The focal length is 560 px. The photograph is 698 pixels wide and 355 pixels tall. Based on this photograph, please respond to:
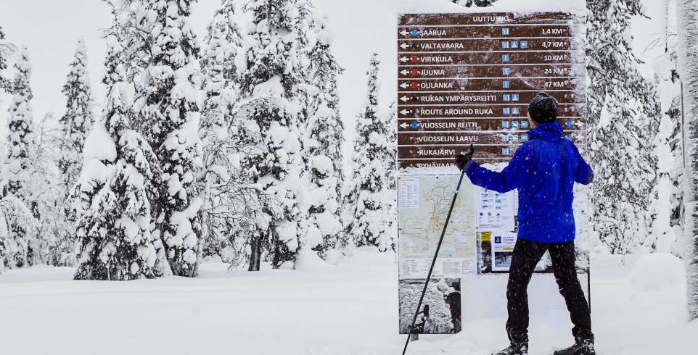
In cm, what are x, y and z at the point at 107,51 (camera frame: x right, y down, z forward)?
(-709, -371, 1652)

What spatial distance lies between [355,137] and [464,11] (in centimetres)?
3023

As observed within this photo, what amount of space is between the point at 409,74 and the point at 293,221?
15230mm

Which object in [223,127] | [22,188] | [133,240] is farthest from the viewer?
[22,188]

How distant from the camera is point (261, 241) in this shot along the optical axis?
20424 millimetres

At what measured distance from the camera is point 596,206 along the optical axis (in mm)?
20410

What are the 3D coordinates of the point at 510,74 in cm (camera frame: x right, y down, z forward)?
(172, -110, 590)

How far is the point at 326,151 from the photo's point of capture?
34.4m

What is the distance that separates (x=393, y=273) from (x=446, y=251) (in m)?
13.9

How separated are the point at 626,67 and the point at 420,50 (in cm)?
1426

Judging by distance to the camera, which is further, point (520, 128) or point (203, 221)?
point (203, 221)

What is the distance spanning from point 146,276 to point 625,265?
1386 cm

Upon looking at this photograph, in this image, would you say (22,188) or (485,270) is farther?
(22,188)

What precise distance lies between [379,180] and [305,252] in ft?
48.5

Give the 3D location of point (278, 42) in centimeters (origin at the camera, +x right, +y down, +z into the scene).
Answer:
(-258, -498, 2063)

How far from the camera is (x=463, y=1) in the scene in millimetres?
13217

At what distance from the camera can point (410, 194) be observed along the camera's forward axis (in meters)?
5.89

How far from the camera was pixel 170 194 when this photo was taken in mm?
16870

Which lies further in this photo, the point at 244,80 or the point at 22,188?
the point at 22,188

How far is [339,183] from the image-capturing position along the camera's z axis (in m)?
41.0

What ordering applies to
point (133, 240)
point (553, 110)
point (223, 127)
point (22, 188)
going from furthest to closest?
point (22, 188), point (223, 127), point (133, 240), point (553, 110)

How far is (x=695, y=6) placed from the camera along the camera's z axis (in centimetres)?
538

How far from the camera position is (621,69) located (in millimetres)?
17254
